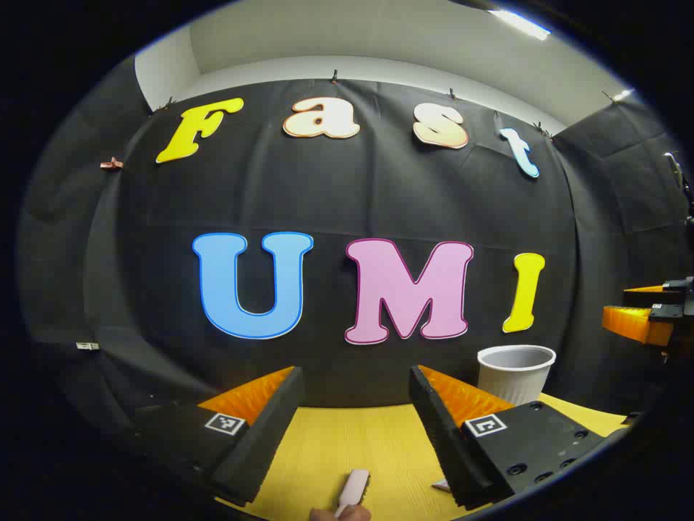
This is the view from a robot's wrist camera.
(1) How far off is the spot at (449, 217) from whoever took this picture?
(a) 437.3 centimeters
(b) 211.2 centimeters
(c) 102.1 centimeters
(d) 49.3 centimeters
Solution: d
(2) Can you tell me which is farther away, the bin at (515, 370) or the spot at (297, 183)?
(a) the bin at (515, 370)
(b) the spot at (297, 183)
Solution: b
